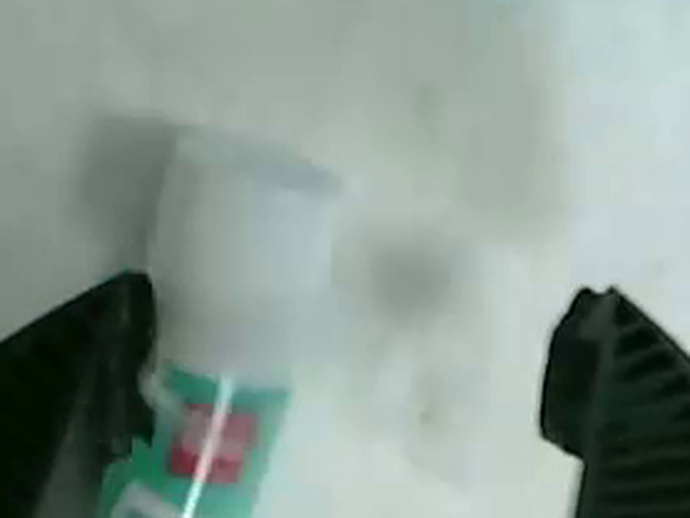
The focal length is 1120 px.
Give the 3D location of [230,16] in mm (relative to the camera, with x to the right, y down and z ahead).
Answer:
(-18, -39, 178)

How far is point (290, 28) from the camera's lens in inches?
7.08

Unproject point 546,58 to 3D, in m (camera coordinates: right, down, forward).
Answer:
(0.033, -0.033, 0.186)

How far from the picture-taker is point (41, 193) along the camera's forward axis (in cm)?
18.6

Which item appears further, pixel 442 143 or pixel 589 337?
pixel 442 143

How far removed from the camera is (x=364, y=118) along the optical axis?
7.33 inches

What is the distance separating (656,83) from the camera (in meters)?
0.189

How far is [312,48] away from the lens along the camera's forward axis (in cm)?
18.1

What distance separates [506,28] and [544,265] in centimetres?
4.1

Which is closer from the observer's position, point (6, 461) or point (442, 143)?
point (6, 461)

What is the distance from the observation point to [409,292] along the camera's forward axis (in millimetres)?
196

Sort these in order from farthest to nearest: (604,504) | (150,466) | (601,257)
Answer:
(601,257)
(150,466)
(604,504)

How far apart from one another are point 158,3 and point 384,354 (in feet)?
0.235

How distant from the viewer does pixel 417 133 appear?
18.8cm

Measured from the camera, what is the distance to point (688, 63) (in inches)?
7.40

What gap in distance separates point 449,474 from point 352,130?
0.209 ft

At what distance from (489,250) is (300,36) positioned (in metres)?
0.049
